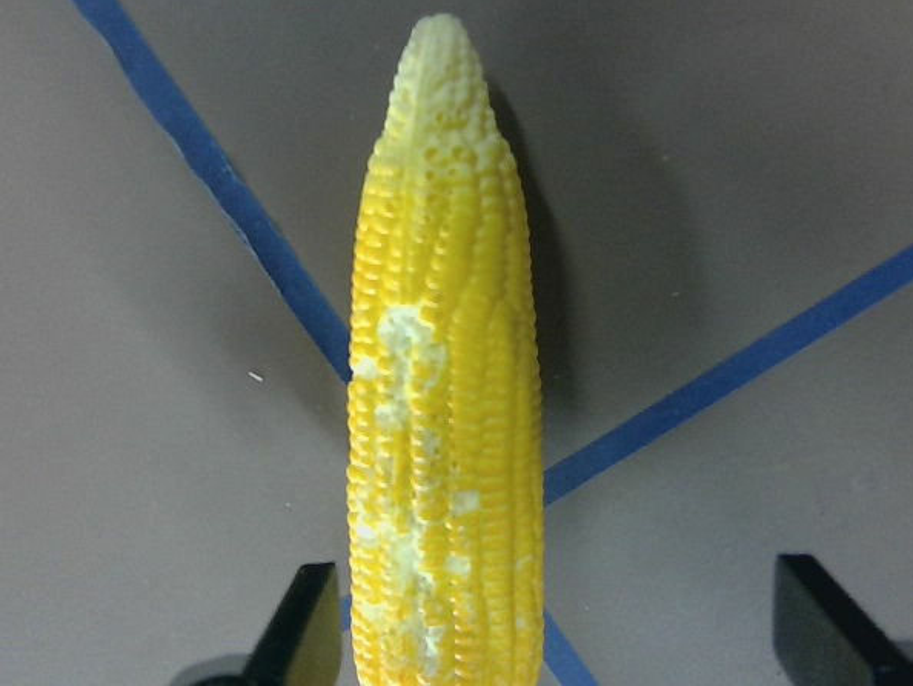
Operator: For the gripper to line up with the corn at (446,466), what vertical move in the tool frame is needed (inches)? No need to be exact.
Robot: up: 1
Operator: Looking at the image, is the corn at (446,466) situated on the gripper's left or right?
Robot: left
